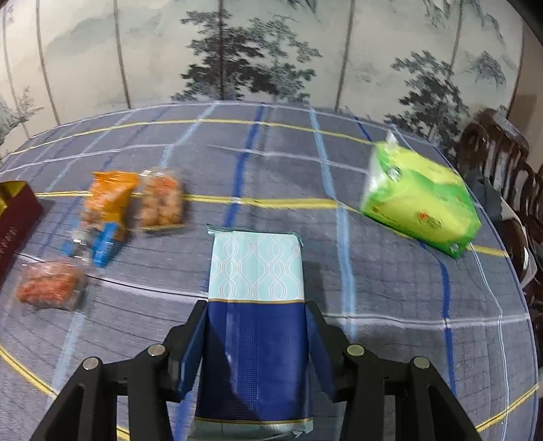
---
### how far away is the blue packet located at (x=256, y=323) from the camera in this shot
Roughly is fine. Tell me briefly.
About 10 centimetres from the camera.

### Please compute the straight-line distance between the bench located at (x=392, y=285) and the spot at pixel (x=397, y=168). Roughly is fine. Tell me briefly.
Looks like 11 centimetres.

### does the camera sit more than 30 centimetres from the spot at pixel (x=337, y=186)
nope

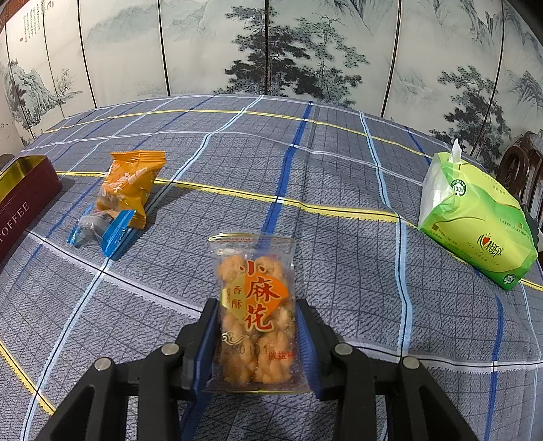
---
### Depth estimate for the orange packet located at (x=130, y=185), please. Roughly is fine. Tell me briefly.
Approximately 16 centimetres.

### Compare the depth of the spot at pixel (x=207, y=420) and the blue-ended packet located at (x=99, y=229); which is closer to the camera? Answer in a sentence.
The spot at pixel (x=207, y=420) is nearer the lens.

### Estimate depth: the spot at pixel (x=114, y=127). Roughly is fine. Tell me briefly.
About 35 centimetres.

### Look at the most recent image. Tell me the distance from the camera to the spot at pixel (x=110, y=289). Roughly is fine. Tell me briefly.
Looks like 12 centimetres.

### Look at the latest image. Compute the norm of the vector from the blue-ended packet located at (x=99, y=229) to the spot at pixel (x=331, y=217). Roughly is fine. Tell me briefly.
Close to 18 centimetres.

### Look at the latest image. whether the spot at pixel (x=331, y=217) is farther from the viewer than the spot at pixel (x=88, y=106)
nope

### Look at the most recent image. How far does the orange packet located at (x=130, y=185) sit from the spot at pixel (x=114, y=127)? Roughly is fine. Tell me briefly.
Around 32 centimetres, point to point.

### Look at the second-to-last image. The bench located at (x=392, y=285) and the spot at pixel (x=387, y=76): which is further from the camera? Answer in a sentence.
I think the spot at pixel (x=387, y=76).

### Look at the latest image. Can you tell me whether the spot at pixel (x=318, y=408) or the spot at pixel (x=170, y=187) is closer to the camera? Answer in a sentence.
The spot at pixel (x=318, y=408) is closest.

